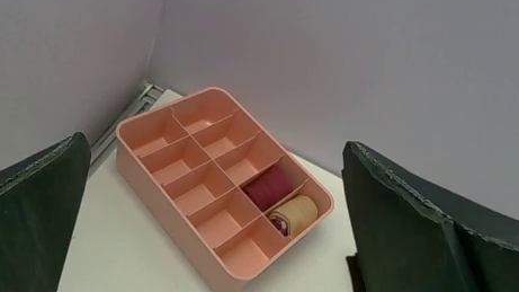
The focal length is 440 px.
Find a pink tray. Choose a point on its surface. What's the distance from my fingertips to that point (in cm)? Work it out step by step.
Where the fingertips would meet: at (214, 149), depth ≈ 14.9 cm
Pink tray: at (187, 155), depth ≈ 73.7 cm
Ahead = object depth - fingertip depth = 73.7 - 14.9 = 58.8 cm
Right of the fingertips ≈ -6.9 cm
Down from the fingertips ≈ 8.0 cm
Distance = √(ahead² + right² + down²) = √(58.8² + (-6.9)² + 8.0²) = 59.7 cm
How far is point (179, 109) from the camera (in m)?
0.764
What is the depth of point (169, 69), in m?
0.873
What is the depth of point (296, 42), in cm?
73.4
